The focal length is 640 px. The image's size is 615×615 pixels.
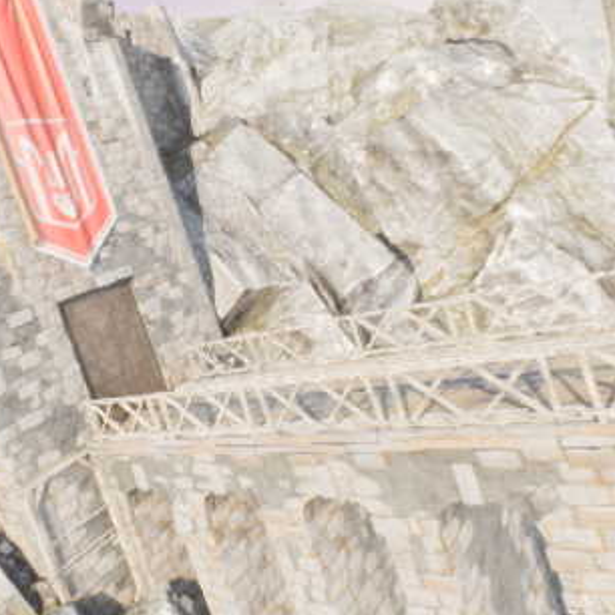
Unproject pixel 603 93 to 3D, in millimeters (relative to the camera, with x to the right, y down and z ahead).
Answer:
(11156, -8401, 26666)

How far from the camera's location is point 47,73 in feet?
59.1

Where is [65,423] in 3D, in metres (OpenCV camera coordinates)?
(-6.71, 3.16, 17.07)

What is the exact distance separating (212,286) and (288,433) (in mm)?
10870

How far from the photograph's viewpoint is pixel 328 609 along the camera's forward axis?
1476 cm

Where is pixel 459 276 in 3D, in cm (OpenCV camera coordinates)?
(574, -135, 2682)

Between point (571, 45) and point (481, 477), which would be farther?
point (571, 45)

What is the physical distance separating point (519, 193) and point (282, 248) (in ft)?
30.9

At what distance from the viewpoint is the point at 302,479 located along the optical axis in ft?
45.8

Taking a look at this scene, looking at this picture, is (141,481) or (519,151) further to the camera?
(519,151)

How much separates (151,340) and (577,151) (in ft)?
58.8

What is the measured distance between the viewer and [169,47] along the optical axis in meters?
26.9

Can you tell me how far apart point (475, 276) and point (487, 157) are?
479 centimetres

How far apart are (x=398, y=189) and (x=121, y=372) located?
14583mm

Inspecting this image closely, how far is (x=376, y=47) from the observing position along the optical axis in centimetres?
2991

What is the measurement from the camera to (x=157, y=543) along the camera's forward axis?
18.4m

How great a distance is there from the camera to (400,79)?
93.3 ft

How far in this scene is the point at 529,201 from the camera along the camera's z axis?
26299 mm

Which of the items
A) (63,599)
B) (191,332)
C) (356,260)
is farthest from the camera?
(356,260)

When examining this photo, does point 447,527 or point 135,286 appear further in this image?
point 135,286

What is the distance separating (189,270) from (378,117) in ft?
39.3

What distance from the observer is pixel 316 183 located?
1065 inches

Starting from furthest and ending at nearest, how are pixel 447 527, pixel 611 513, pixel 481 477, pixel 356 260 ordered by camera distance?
pixel 356 260, pixel 447 527, pixel 481 477, pixel 611 513
